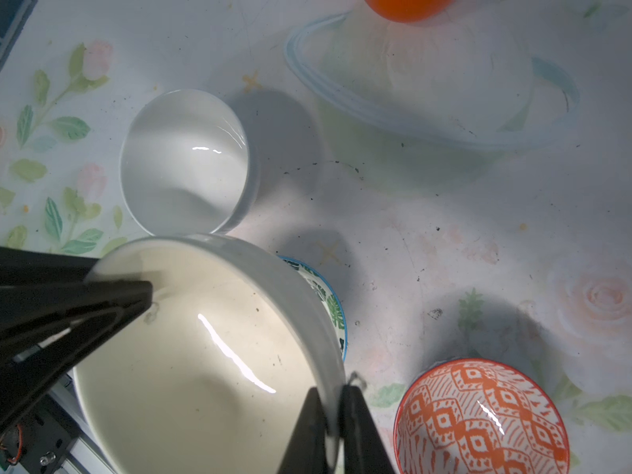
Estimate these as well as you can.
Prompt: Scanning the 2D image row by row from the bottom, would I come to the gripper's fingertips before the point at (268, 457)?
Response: no

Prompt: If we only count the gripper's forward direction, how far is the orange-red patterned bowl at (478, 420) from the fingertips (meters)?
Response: 0.083 meters

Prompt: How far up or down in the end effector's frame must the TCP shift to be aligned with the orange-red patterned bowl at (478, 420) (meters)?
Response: 0.145 meters down

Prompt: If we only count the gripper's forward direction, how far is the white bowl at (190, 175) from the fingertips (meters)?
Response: 0.222 meters

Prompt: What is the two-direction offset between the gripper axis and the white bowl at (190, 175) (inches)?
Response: 5.8 inches to the left, 0.9 inches up

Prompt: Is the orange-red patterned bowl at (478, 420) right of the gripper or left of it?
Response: right

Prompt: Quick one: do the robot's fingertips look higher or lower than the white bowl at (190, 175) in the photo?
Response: lower

